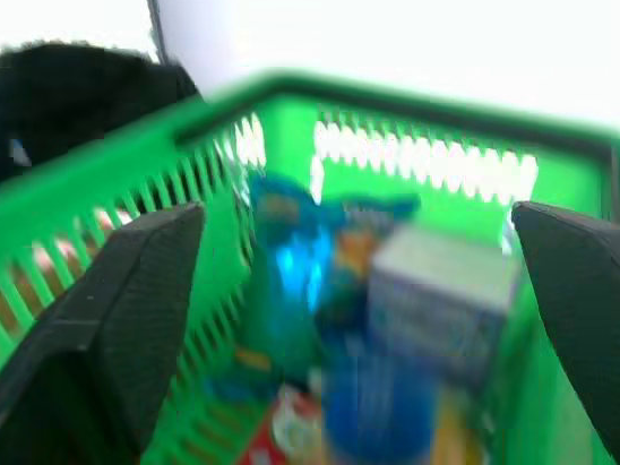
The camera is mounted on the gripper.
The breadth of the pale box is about 7 cm.
